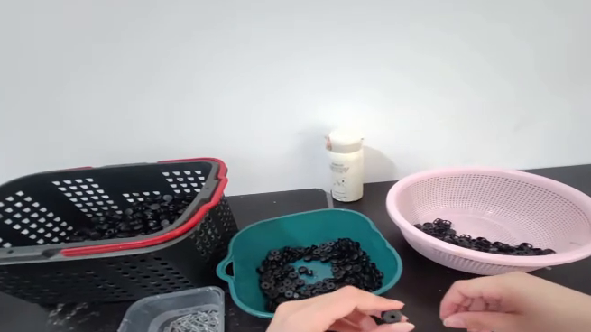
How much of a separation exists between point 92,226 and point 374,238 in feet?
1.64

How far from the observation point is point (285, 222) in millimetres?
452

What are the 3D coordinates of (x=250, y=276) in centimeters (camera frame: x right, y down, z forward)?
(-6.6, 20.4, 37.6)

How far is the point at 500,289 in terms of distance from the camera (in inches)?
7.14

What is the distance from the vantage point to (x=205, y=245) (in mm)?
383

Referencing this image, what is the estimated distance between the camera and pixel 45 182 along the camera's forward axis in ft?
1.74

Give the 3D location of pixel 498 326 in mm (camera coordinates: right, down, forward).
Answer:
(155, 158, 174)

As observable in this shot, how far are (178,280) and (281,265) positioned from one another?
14.7cm

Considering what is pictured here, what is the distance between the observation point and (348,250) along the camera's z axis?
1.376 ft

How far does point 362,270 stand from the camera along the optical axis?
0.36 metres

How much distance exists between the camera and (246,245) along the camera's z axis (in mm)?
411

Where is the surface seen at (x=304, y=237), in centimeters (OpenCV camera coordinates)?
(1.3, 15.6, 45.8)

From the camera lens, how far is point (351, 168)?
55.6 cm

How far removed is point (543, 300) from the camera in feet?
0.53
